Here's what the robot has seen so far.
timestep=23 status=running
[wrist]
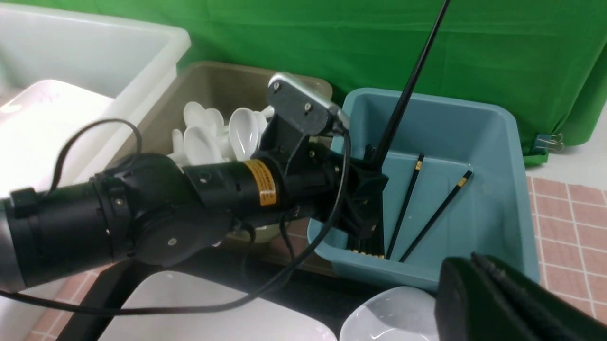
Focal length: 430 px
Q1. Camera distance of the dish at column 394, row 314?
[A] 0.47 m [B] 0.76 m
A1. [A] 0.47 m

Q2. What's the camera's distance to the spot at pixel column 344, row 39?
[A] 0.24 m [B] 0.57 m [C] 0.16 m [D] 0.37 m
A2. [B] 0.57 m

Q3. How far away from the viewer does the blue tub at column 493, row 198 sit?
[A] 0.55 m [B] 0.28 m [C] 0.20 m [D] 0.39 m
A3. [A] 0.55 m

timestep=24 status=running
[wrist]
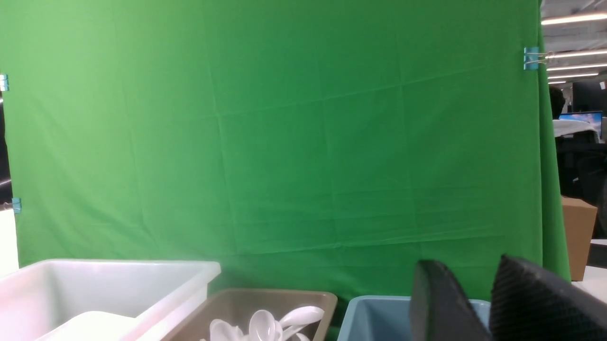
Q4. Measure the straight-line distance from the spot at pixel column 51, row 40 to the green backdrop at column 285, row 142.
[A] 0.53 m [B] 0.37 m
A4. [A] 0.53 m

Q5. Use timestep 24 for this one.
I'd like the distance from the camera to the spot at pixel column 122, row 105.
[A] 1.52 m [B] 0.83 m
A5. [B] 0.83 m

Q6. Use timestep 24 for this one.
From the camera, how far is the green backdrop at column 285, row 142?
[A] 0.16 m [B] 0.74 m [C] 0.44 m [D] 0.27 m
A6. [B] 0.74 m

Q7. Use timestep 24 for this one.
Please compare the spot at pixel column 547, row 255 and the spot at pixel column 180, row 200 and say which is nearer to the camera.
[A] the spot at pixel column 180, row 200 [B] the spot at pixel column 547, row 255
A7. [B] the spot at pixel column 547, row 255

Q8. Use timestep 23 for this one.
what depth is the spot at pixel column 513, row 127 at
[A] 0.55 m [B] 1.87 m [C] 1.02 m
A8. [A] 0.55 m

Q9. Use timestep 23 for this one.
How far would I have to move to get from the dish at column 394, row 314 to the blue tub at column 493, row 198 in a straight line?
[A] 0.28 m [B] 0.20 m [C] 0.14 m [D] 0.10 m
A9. [B] 0.20 m

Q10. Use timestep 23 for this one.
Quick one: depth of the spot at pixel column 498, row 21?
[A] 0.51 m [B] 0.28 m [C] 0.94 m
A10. [A] 0.51 m

